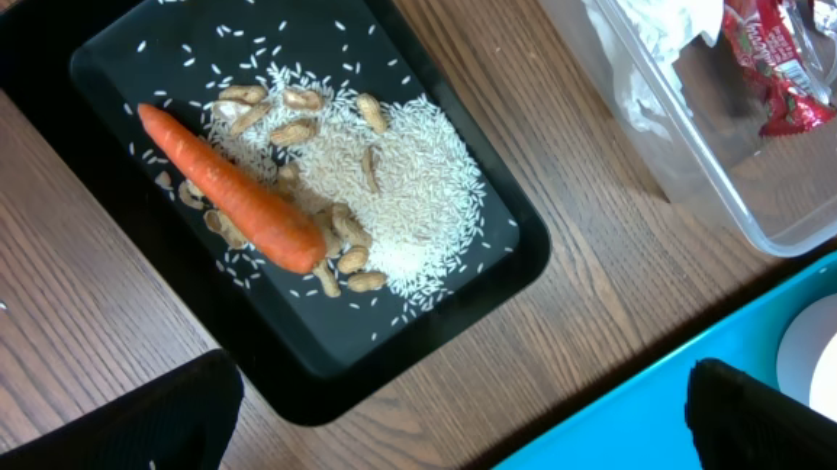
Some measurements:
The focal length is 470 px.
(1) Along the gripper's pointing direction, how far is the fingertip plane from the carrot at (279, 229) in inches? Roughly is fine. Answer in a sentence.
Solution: I'd say 6 inches.
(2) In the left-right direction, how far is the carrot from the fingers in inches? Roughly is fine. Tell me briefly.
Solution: 4 inches left, more or less.
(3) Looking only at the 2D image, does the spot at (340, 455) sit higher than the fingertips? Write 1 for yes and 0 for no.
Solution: 0.
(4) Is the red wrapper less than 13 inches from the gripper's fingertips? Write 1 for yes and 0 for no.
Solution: 1
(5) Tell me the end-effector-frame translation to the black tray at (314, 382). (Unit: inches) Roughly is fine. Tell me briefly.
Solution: Roughly 4 inches left, 6 inches down and 6 inches forward.
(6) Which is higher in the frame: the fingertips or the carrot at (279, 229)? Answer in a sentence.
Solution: In the frame, the carrot at (279, 229) appears higher than the fingertips.
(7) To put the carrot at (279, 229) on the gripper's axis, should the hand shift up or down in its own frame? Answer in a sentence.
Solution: In the end effector's frame, the vertical direction toward the carrot at (279, 229) is down.
